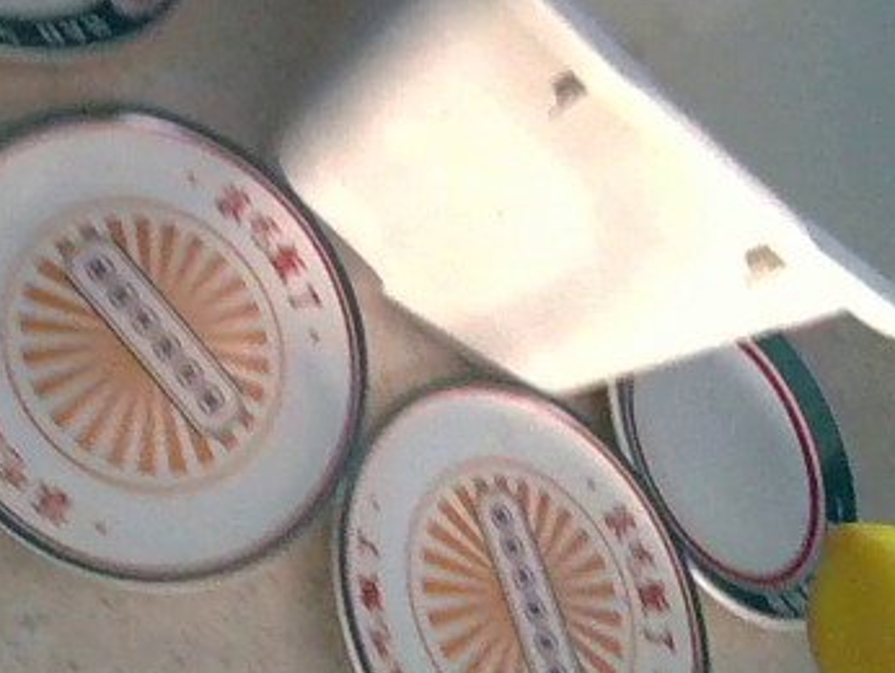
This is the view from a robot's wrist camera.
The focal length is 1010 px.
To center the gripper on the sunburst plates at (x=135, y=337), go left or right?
I'm going with left.

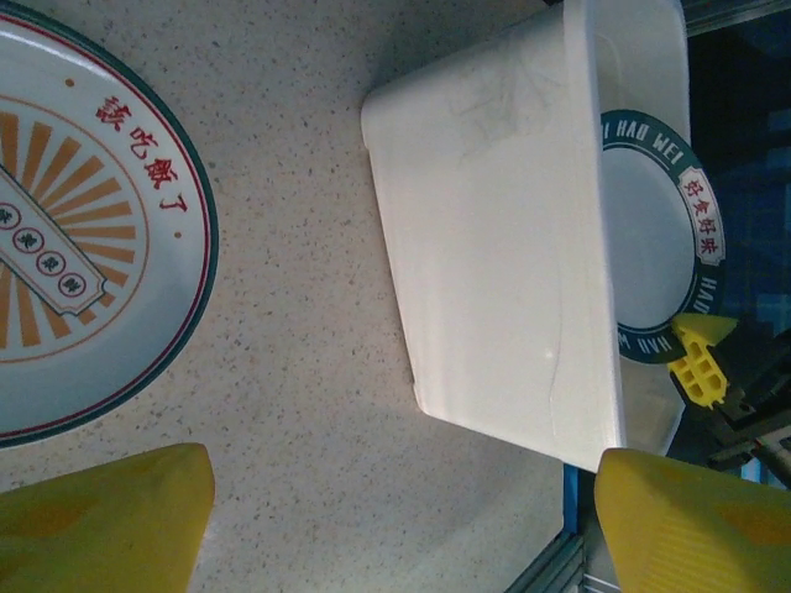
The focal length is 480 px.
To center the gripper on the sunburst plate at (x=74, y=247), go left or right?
I'm going with left.

